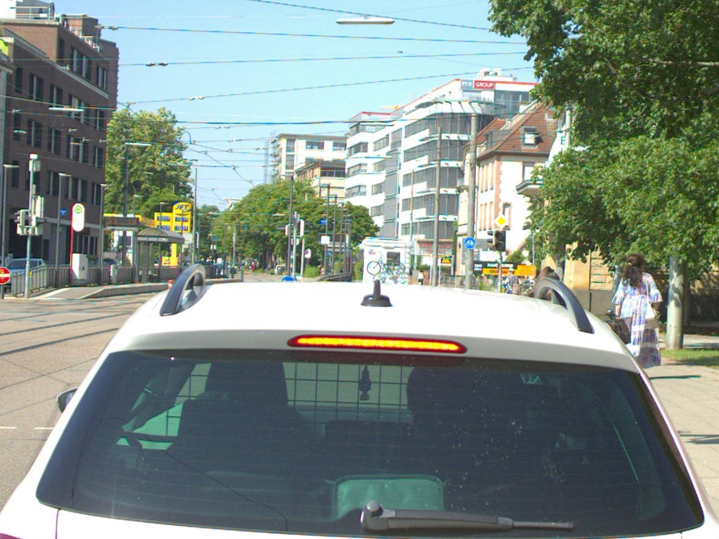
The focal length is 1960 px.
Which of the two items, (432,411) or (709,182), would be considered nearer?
(432,411)

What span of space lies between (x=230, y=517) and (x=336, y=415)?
284 mm

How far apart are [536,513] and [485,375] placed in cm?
31

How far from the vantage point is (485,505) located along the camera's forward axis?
361 centimetres

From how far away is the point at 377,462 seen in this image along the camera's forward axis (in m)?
3.98

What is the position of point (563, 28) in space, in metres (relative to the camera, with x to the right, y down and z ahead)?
(2.90, -3.41, 27.81)

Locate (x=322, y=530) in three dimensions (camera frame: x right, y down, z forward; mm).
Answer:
(-69, 491, 3707)

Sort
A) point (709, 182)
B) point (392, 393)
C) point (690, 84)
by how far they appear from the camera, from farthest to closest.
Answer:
point (709, 182) > point (690, 84) > point (392, 393)

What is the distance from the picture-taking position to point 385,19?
5797 centimetres

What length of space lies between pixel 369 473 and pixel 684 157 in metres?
35.4

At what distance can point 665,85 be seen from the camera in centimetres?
2940

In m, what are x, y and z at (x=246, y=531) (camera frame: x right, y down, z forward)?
(-0.21, 0.48, 3.64)

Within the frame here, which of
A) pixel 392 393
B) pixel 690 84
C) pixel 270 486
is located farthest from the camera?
pixel 690 84

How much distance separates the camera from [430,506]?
3752 mm

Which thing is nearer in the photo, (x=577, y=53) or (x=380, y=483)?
(x=380, y=483)

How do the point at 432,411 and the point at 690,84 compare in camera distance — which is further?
the point at 690,84

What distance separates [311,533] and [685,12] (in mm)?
22953

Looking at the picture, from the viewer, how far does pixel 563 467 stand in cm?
359

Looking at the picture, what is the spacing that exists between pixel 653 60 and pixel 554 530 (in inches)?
1024

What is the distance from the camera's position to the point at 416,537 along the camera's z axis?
370 centimetres

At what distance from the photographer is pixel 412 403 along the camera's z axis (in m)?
3.71

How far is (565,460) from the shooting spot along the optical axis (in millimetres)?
3831

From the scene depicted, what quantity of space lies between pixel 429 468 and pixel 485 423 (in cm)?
19
